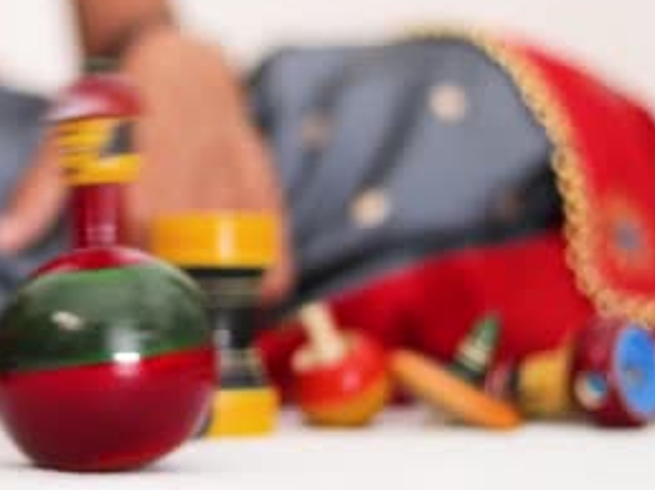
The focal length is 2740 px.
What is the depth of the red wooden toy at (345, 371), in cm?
75.7
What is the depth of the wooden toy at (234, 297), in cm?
72.7
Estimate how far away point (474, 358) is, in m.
0.743
